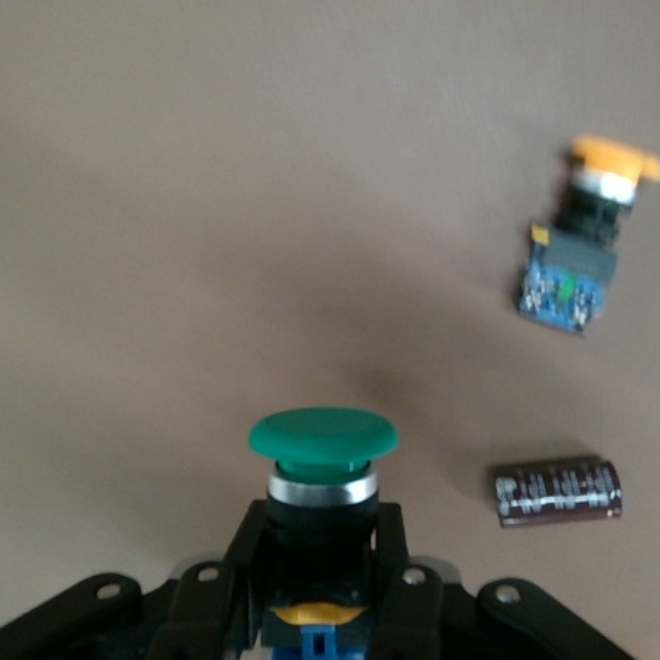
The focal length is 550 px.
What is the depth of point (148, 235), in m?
0.283
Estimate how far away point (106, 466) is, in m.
0.326
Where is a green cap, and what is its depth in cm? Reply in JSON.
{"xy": [325, 433], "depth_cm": 14.1}
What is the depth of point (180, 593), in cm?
11.2
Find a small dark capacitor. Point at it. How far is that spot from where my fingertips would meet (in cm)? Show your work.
Where the fingertips would meet: at (328, 537), depth: about 16.4 cm
Small dark capacitor: at (556, 492), depth: about 27.1 cm
Ahead = object depth - fingertip depth = 27.1 - 16.4 = 10.7 cm
Right of the fingertips: about 10.7 cm
Down from the fingertips: about 1.7 cm
Straight-line distance = sqrt(ahead^2 + right^2 + down^2) = sqrt(10.7^2 + 10.7^2 + 1.7^2) = 15.2 cm
